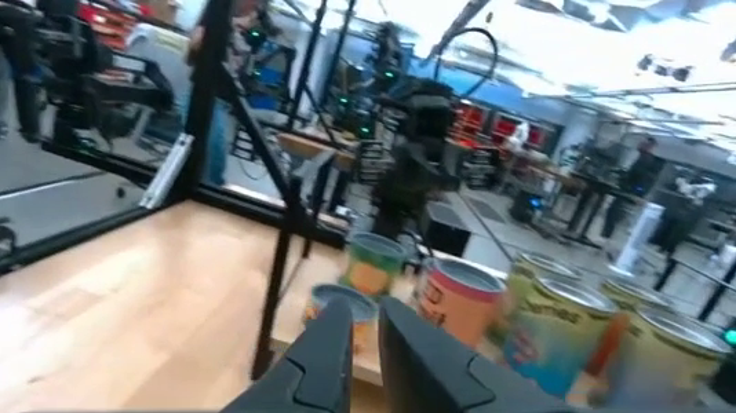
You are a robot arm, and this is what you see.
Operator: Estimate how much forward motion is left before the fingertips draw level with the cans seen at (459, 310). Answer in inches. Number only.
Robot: 9.5
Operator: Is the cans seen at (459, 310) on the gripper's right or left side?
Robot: right
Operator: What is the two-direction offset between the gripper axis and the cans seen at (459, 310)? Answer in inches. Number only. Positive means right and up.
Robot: 4.0, -5.0
